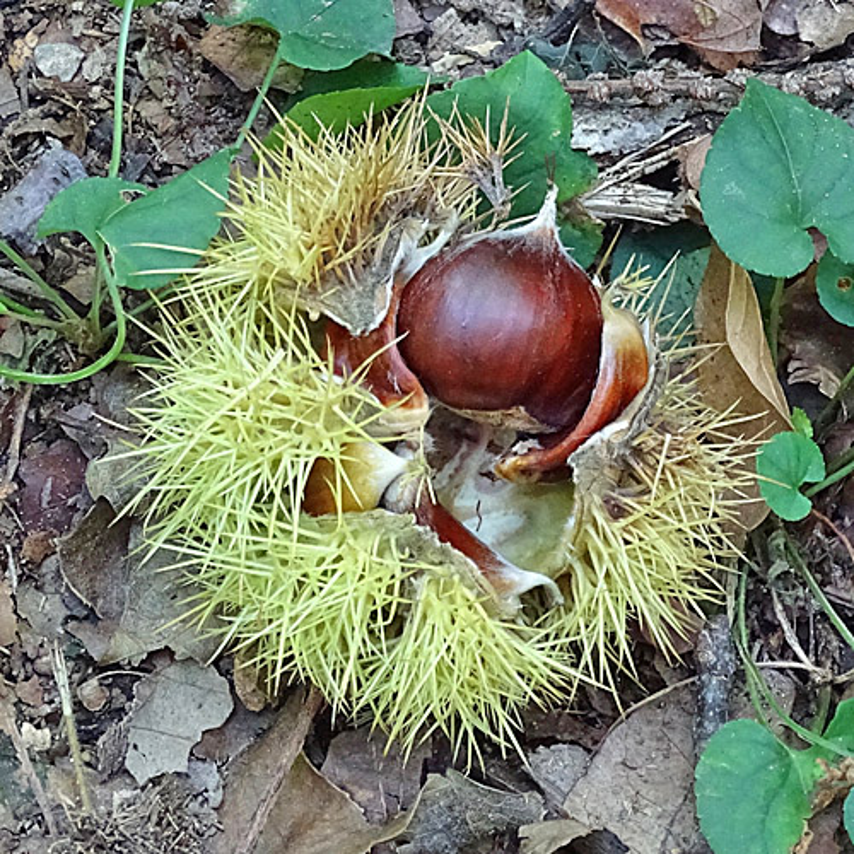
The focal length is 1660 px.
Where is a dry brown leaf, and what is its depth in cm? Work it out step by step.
Position in the image: (738, 361)
Edges: (718, 248), (766, 514)
Size in the image = √((766 − 718)² + (514 − 248)²) = 270 px
Physical size ≈ 4.1 cm
Depth = focal length × physical size / size in the image = 1660 × 4.1 / 270 = 25.2 cm
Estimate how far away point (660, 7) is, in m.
0.271
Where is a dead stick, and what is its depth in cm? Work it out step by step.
Position in the image: (70, 725)
Edges: (55, 643), (87, 813)
Size in the image = √((87 − 55)² + (813 − 643)²) = 173 px
Physical size ≈ 2.6 cm
Depth = focal length × physical size / size in the image = 1660 × 2.6 / 173 = 24.9 cm
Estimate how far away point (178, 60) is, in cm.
27.1
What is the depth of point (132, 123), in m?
0.269
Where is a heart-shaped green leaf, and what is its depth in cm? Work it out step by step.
Position in the image: (528, 122)
Edges: (489, 72), (596, 245)
Size in the image = √((596 − 489)² + (245 − 72)²) = 203 px
Physical size ≈ 3.1 cm
Depth = focal length × physical size / size in the image = 1660 × 3.1 / 203 = 25.3 cm
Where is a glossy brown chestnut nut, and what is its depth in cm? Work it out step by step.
Position in the image: (504, 330)
Edges: (422, 267), (590, 397)
Size in the image = √((590 − 422)² + (397 − 267)²) = 212 px
Physical size ≈ 2.9 cm
Depth = focal length × physical size / size in the image = 1660 × 2.9 / 212 = 22.7 cm
